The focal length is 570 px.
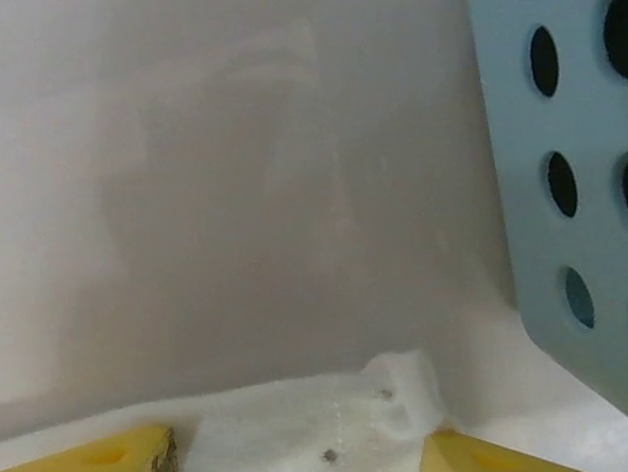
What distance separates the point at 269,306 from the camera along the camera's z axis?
0.093 m

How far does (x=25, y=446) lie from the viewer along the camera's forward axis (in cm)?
9.1

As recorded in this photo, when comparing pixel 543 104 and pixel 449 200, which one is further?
pixel 449 200

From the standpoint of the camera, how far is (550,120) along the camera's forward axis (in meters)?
0.071

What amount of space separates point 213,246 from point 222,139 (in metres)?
0.017

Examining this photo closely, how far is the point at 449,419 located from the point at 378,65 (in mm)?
61

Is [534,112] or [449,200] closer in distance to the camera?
[534,112]

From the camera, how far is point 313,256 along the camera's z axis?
9.3 cm

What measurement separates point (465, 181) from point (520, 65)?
2.4cm

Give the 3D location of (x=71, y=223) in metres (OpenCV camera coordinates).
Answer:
(-0.038, -0.002, 0.087)

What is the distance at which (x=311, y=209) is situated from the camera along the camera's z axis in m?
0.092

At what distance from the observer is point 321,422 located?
97mm

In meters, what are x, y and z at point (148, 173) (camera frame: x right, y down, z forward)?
(-0.026, -0.010, 0.088)

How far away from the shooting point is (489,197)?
0.312 ft

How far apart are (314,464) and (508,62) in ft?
0.233

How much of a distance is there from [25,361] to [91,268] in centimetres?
1.9

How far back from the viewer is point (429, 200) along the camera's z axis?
0.308 ft

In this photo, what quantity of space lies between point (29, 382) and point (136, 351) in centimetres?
1.8

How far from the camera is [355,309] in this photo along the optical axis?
0.312 feet

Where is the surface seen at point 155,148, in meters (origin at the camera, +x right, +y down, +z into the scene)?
(-0.024, -0.013, 0.087)
